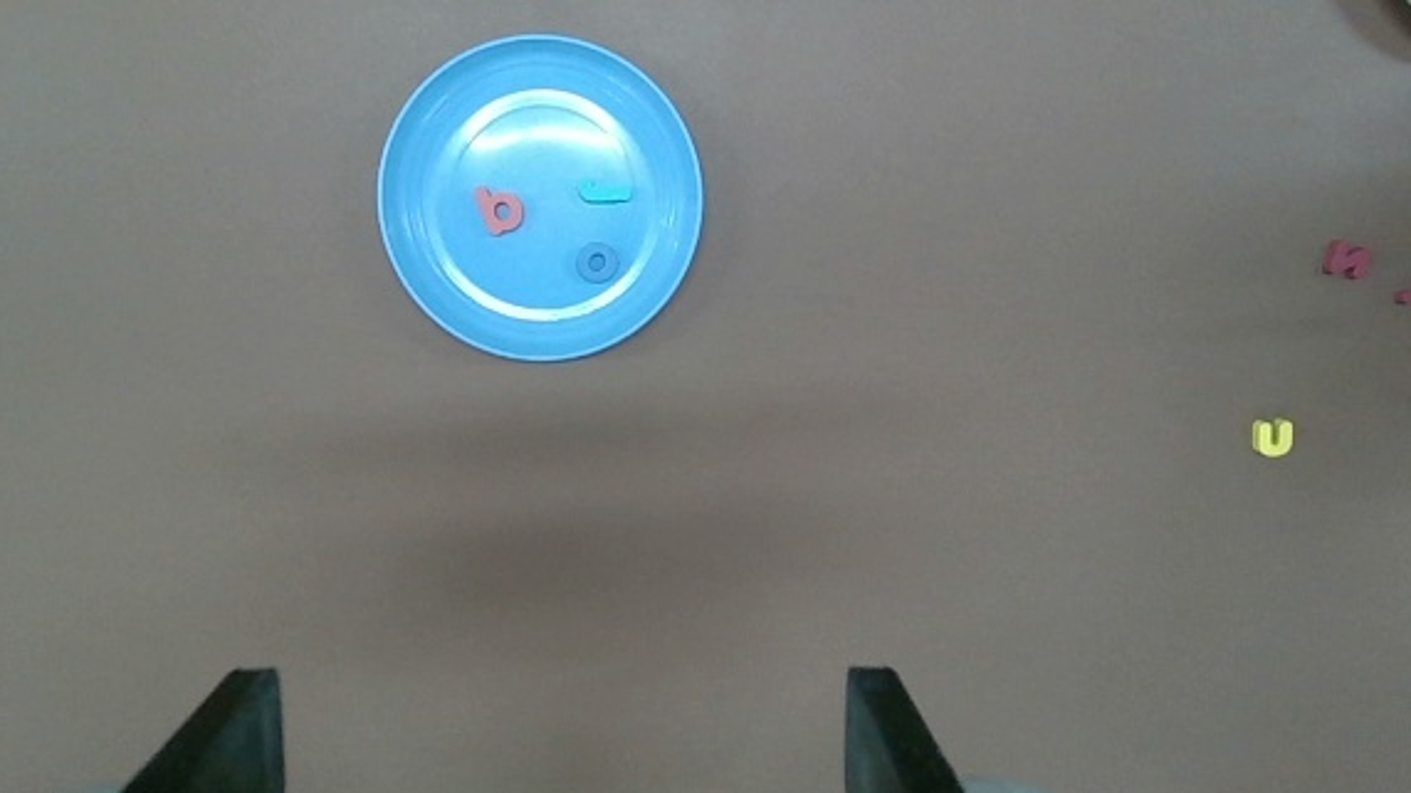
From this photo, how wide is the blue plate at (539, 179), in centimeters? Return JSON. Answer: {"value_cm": 19.7}
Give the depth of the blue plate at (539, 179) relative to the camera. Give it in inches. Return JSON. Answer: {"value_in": 23.6}
